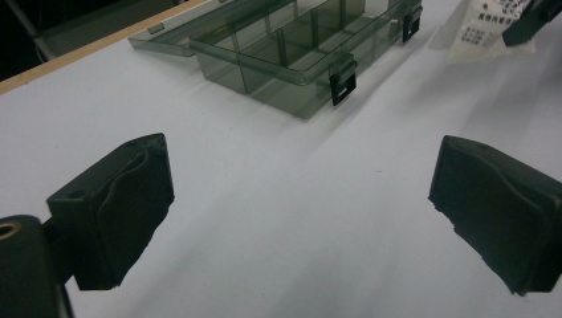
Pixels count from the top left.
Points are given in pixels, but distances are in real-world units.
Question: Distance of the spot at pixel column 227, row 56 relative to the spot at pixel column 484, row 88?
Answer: Just about 200 millimetres.

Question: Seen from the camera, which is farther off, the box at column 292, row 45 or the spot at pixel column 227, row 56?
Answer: the box at column 292, row 45

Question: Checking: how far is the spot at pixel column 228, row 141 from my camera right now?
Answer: 211 millimetres or so.

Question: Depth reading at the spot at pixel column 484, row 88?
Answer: Depth: 218 millimetres.

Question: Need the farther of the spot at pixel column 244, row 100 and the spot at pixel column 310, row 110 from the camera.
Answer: The spot at pixel column 244, row 100, by depth.

